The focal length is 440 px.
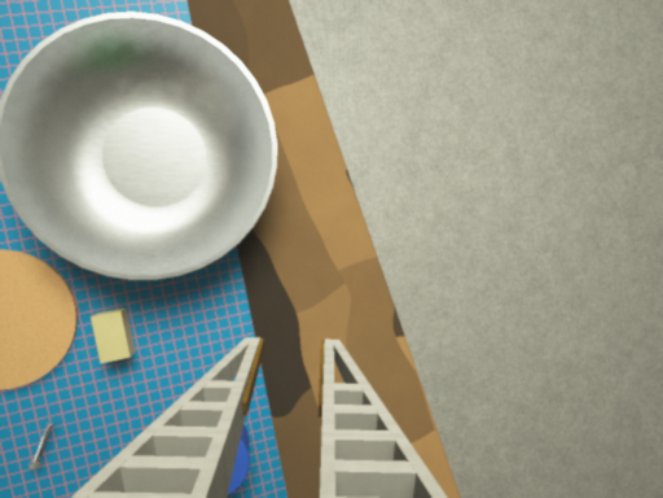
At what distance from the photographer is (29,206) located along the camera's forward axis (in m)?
0.284

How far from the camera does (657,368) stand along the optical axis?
1550 mm

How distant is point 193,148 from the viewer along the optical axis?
0.334m

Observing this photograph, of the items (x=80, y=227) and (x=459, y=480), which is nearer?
(x=80, y=227)

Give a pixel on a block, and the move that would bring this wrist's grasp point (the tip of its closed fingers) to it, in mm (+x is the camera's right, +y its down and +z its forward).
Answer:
[113, 335], offset (-145, 34, 185)

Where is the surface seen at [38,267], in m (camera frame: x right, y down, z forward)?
(-0.210, 0.013, 0.315)

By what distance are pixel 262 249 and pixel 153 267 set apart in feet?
0.277

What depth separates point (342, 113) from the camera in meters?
1.301

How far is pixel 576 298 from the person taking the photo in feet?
4.848

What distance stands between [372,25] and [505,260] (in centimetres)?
83.8

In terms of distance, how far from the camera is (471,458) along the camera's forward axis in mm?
1416

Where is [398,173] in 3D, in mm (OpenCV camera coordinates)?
(204, -231, 1341)

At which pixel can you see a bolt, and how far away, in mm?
(36,461), 317 mm

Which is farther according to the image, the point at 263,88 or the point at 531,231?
the point at 531,231

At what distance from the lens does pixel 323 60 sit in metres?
1.286

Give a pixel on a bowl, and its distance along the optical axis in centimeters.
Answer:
(136,145), 32.6 centimeters

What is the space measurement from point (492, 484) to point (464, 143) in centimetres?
110.7

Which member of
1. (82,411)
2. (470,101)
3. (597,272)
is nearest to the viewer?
(82,411)

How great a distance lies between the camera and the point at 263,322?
0.354m

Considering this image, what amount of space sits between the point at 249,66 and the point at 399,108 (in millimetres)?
1065
